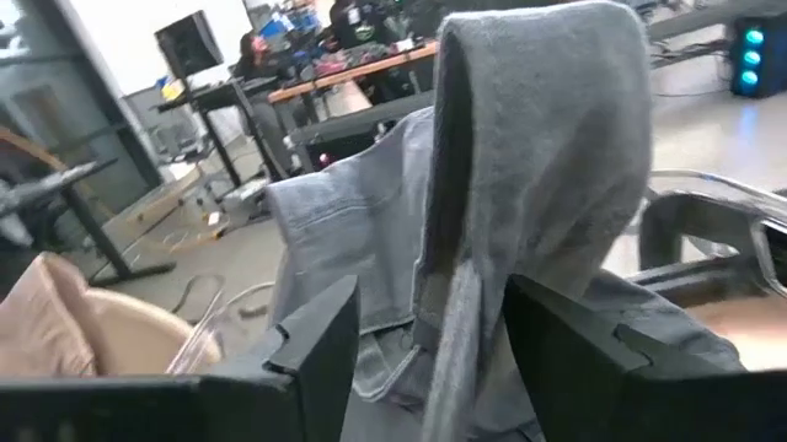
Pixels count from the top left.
What's the end-effector-frame vertical offset between the gripper's line and the grey hat located at x=540, y=160, in centimetres? Tell me briefly. -> I'd say 3.5 cm up.
How far should the hand move laterally to line up with the grey hat located at x=540, y=160, in centimetres? Tell me briefly. -> It's 2.4 cm to the right.
